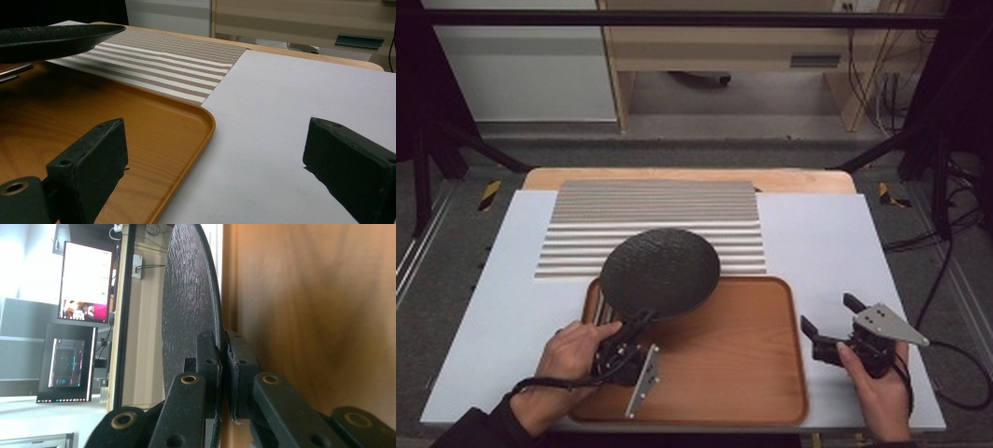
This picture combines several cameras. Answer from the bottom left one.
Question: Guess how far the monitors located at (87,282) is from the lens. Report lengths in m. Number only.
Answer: 1.612

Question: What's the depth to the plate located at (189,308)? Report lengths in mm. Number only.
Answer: 190

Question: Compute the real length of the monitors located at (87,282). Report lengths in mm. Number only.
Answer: 597

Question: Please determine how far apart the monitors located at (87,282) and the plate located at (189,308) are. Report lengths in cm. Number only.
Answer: 172.1

